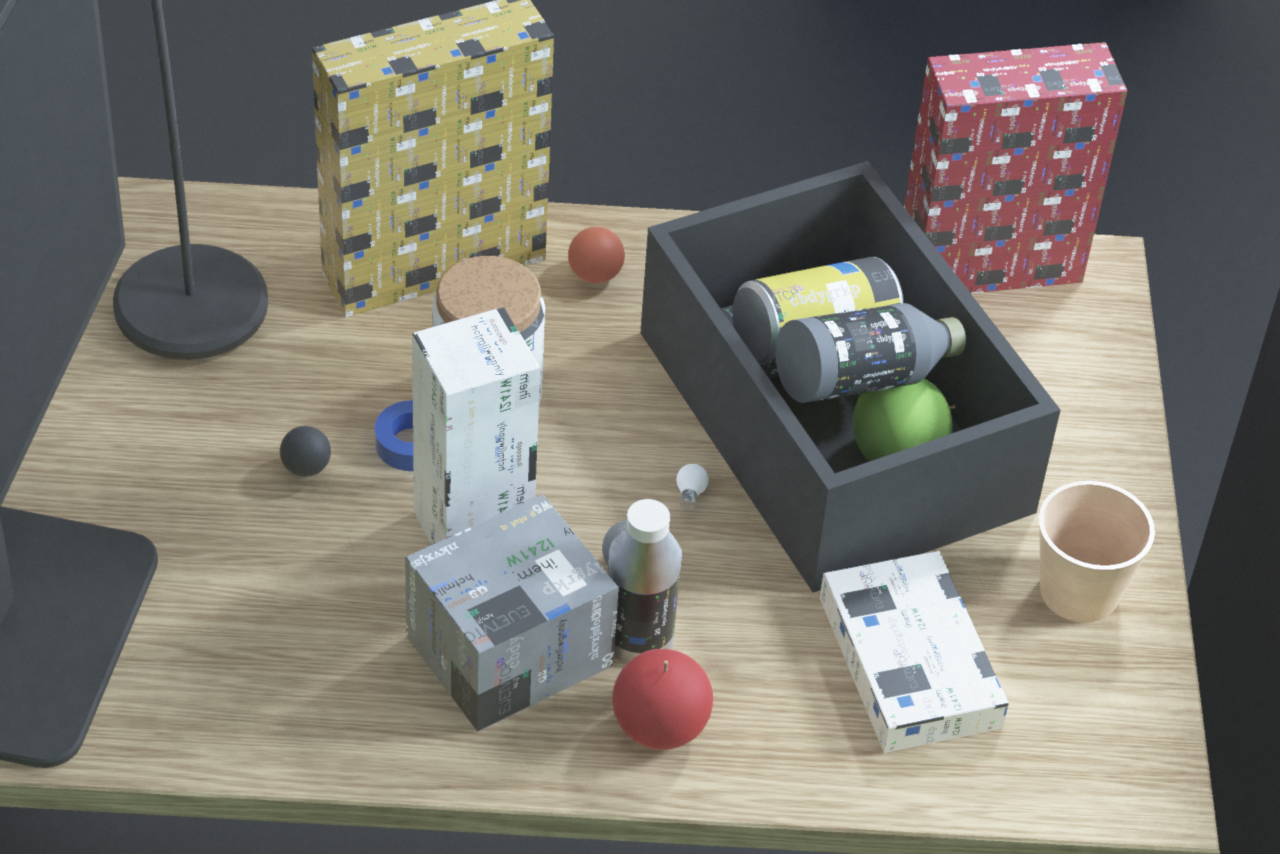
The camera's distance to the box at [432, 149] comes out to 226 cm.
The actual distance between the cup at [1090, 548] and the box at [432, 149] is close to 60 cm.
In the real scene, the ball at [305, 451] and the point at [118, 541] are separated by 16 cm, point to point.
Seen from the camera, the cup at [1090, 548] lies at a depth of 220 cm.
